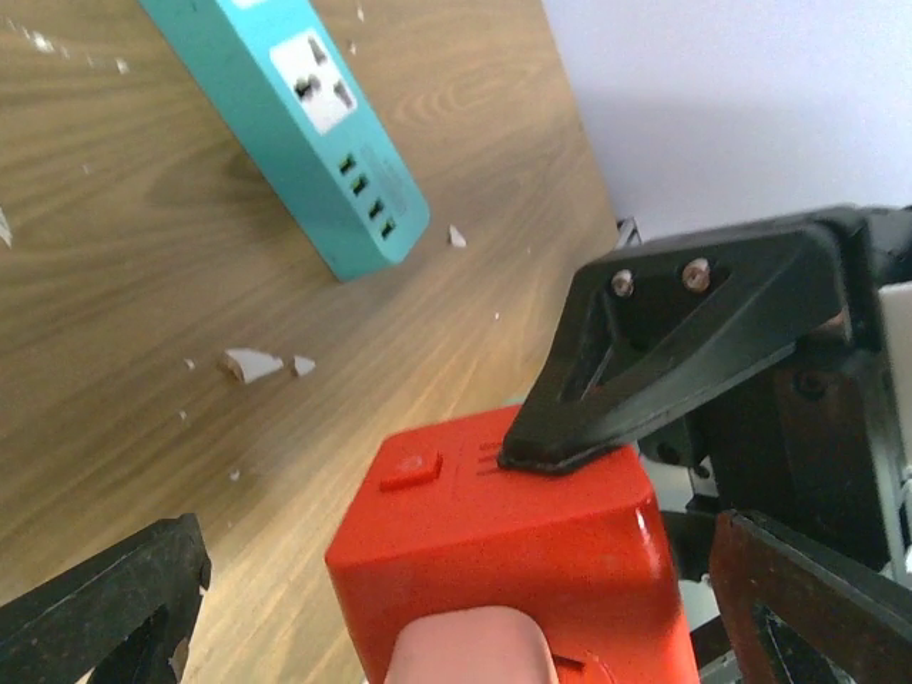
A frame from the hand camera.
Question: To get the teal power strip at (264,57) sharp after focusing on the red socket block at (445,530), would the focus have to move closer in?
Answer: no

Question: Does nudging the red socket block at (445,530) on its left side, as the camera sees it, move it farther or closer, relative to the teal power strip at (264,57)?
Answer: farther

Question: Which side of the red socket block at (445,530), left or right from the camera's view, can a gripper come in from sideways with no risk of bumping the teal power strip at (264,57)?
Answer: right

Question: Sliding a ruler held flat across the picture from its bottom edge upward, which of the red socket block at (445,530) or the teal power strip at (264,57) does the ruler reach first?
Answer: the red socket block

